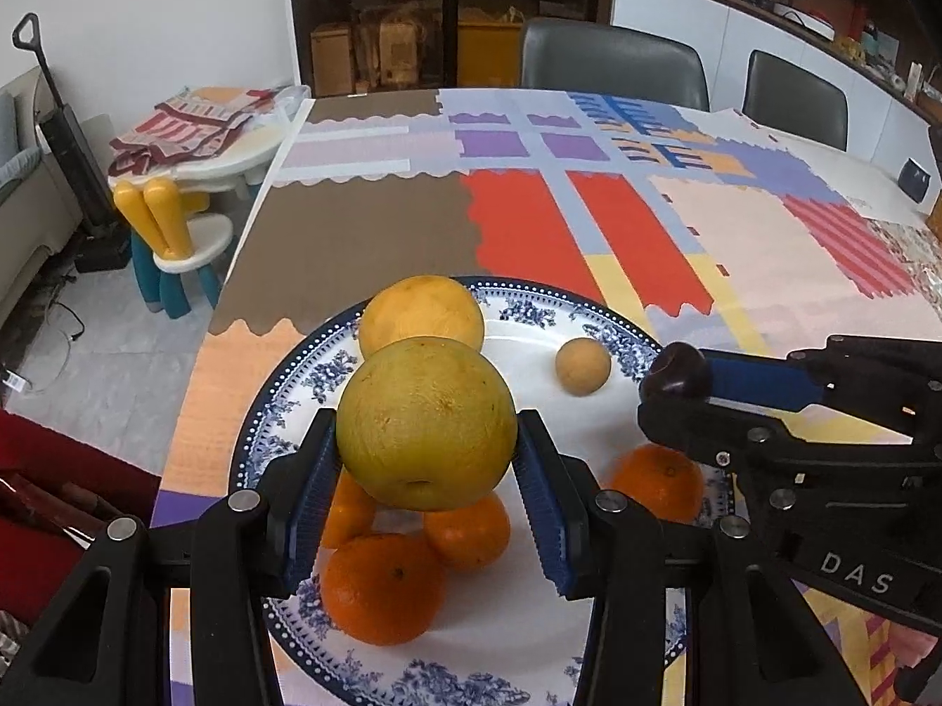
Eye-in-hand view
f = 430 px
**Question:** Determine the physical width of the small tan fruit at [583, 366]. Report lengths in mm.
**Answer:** 27mm

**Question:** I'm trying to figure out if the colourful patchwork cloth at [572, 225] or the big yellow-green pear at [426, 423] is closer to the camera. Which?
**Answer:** the big yellow-green pear

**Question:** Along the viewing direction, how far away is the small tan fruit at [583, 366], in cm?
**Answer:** 18.0cm

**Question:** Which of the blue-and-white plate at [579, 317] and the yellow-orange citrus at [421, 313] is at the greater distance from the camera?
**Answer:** the blue-and-white plate

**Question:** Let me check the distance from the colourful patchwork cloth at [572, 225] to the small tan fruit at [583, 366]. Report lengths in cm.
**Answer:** 14.9cm

